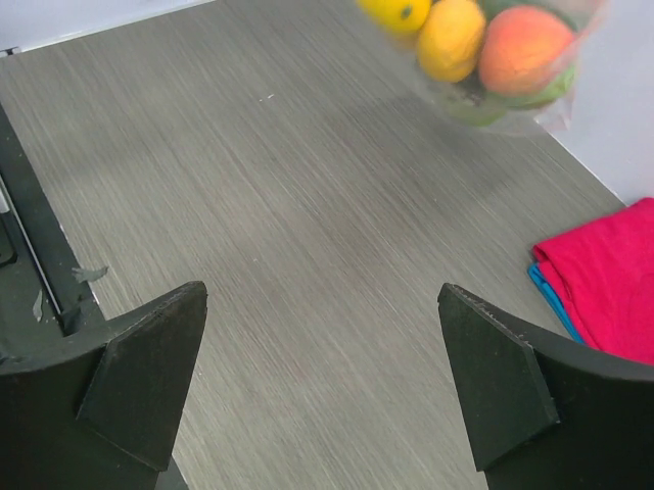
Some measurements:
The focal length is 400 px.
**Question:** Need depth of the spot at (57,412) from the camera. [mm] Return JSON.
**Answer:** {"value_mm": 68}

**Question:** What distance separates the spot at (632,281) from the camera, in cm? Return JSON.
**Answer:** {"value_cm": 50.3}

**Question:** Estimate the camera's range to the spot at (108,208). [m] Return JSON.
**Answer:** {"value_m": 0.489}

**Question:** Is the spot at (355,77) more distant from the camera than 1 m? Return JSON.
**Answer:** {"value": false}

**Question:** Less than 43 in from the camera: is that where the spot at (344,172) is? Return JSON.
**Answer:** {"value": true}

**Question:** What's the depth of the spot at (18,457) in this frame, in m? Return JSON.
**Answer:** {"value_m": 0.064}

